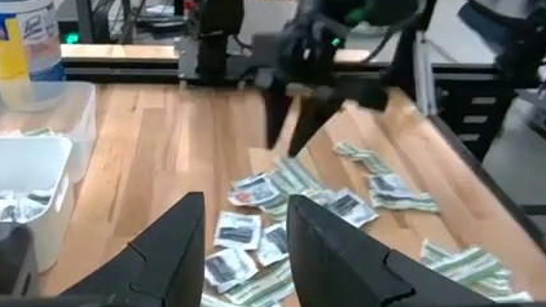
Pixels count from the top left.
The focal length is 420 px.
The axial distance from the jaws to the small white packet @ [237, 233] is 315 mm.
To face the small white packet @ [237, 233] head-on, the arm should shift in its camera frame down.
